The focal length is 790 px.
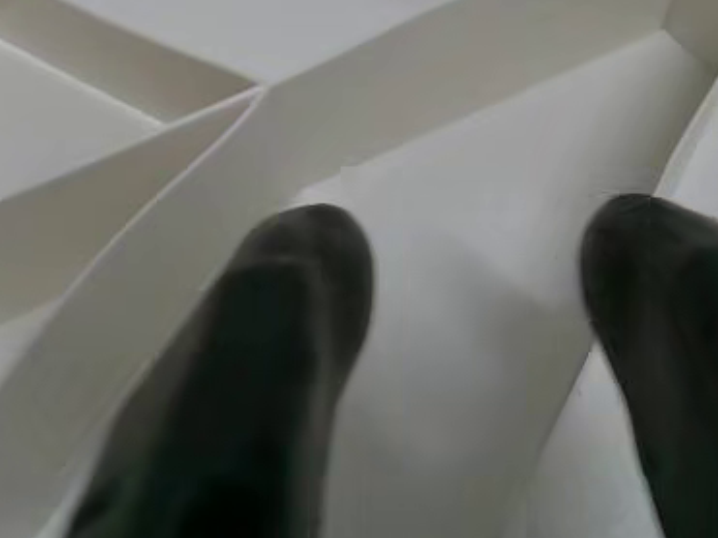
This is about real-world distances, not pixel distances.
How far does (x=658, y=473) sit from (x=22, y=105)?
0.493ft

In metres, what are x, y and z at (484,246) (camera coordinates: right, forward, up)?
(0.023, 0.141, 0.004)

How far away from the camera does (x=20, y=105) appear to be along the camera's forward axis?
0.171m

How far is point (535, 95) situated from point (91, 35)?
91 millimetres

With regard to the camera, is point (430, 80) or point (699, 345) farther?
point (430, 80)

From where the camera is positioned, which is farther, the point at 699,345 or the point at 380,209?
the point at 380,209

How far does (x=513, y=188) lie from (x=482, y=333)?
3.1 cm

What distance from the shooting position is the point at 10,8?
0.544ft

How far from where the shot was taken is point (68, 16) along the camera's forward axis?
154 millimetres

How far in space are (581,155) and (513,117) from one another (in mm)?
17

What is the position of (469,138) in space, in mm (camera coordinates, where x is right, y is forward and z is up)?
(23, 157, 27)

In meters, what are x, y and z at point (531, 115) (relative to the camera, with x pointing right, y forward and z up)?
(0.036, 0.159, 0.032)

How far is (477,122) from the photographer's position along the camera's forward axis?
0.520 ft

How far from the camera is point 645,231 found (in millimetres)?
83

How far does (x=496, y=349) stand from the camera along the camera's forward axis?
0.428 feet

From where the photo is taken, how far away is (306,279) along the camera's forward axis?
0.077 meters

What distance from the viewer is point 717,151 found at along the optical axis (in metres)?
0.143

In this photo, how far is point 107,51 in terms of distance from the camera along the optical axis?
15.5 cm

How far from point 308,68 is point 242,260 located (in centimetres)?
6.6

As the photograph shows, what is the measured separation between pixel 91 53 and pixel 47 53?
18 millimetres

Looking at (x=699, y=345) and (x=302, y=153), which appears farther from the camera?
(x=302, y=153)
